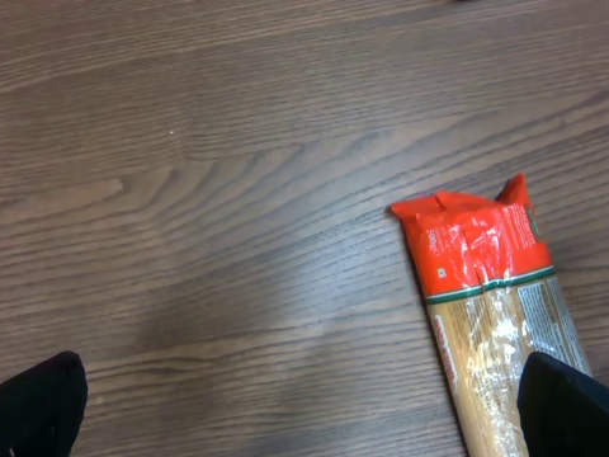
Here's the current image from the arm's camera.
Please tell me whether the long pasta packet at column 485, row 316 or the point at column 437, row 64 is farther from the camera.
The point at column 437, row 64
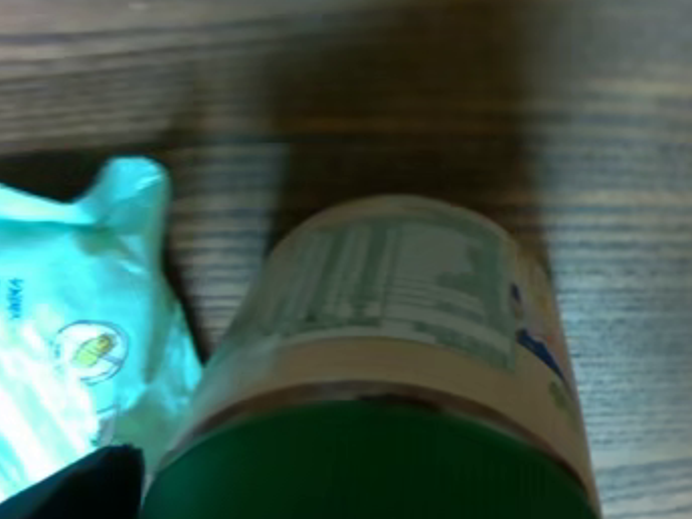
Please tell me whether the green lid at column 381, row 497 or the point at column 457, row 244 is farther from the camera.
The point at column 457, row 244
